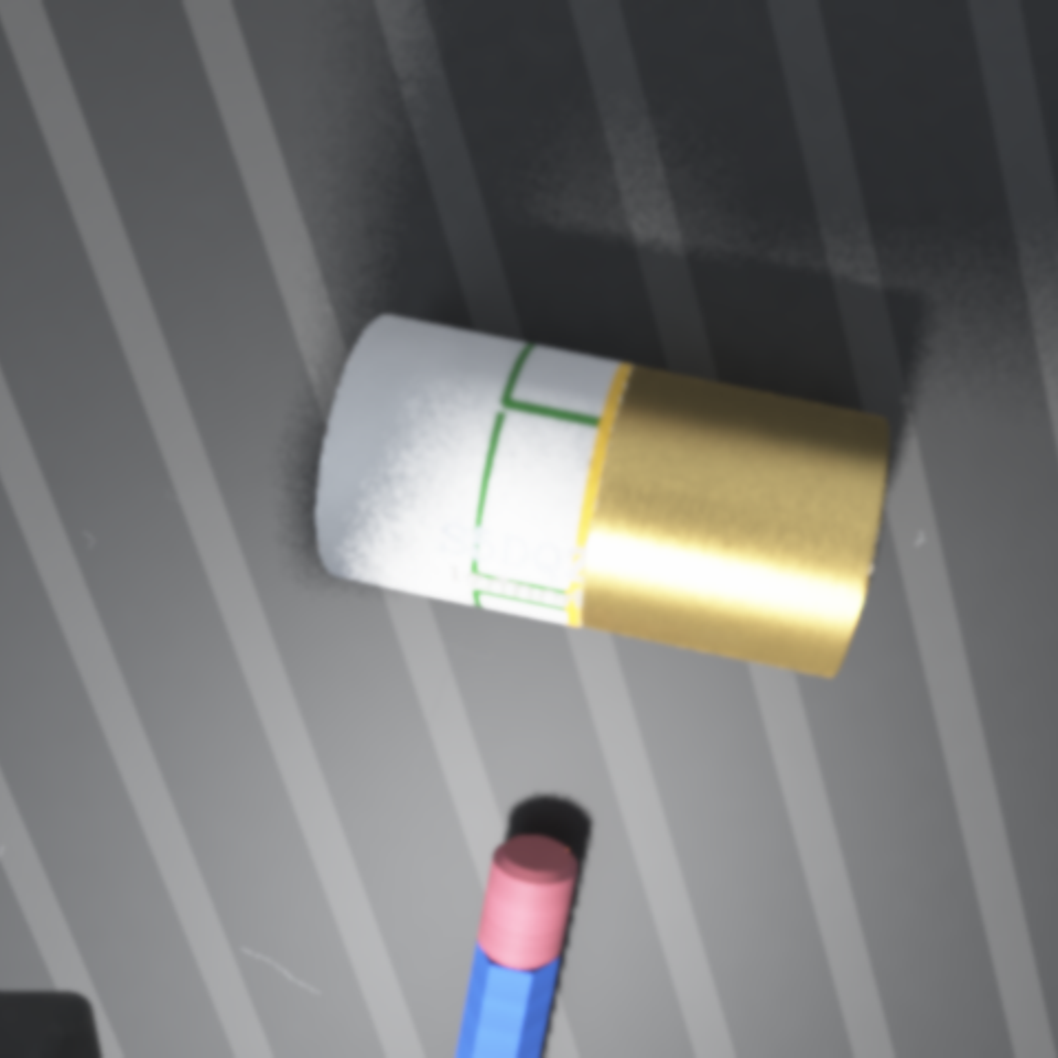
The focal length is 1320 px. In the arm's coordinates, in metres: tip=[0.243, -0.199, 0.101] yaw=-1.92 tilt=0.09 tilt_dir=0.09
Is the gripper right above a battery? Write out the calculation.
Battery: at (602, 494)
Spot straight below the gripper: (746, 771)
Offset right in the picture: about -0.012 m
Offset up in the picture: about 0.038 m
Picture right, in the arm's axes = (cos(yaw), sin(yaw)) = (cos(-1.92), sin(-1.92)) = (-0.342, -0.940)
Picture up, in the arm's axes = (-sin(yaw), cos(yaw)) = (0.940, -0.342)
Move = offset right * picture right + offset up * picture up = -0.012 * (-0.342, -0.940) + 0.038 * (0.940, -0.342) = (0.040, -0.002) m
New position = tip + move = (0.243, -0.199) + (0.040, -0.002) = (0.283, -0.201) m
Distance to move = sqrt(0.040^2 + (-0.002)^2) = 0.040 m
Lined up (within 0.02 m)? 0.040 >= 0.02, so no
